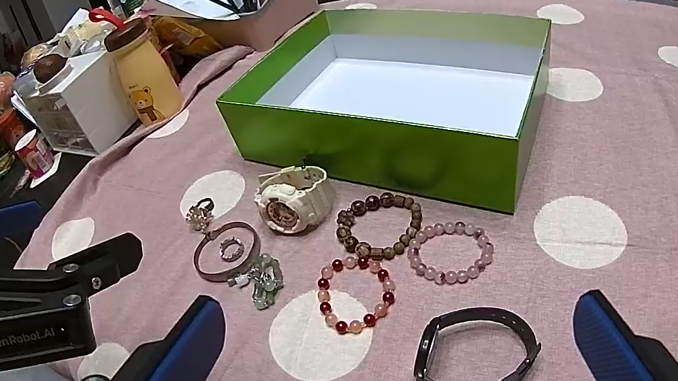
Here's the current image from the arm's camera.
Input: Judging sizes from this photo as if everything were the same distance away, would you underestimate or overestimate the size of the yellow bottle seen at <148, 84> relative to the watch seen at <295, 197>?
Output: Underestimate.
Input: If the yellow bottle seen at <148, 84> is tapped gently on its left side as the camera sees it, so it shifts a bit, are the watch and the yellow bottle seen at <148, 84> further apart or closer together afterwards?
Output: Closer together.
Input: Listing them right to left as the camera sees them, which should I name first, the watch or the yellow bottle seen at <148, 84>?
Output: The watch.
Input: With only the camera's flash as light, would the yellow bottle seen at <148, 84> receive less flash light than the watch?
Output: Yes.
